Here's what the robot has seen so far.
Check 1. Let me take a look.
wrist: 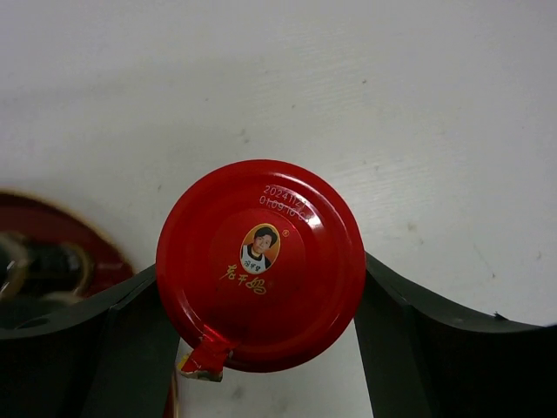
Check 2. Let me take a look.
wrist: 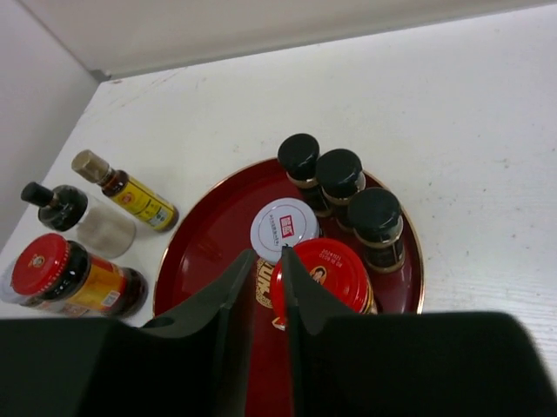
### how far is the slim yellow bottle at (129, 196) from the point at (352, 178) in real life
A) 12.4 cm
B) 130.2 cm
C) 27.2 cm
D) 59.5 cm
C

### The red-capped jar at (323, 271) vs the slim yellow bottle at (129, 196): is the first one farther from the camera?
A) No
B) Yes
A

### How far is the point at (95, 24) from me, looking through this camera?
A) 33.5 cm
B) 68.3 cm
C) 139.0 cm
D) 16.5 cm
B

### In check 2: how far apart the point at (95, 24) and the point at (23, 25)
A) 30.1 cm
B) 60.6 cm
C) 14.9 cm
C

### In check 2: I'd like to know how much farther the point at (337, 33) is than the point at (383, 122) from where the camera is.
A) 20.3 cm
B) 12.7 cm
B

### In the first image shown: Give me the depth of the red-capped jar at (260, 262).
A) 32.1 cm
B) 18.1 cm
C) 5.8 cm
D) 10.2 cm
D

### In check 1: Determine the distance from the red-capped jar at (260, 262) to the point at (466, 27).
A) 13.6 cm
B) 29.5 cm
B

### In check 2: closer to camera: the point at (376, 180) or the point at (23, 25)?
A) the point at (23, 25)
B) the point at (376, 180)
B

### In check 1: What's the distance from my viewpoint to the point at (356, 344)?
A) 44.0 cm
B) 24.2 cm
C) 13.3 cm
B

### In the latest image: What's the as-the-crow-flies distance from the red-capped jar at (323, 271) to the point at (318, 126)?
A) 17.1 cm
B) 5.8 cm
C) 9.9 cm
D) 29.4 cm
D

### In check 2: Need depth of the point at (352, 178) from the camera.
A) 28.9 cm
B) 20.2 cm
A

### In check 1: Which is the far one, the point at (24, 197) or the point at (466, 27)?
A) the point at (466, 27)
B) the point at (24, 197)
A

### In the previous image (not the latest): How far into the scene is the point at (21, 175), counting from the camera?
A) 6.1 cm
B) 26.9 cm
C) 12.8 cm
B

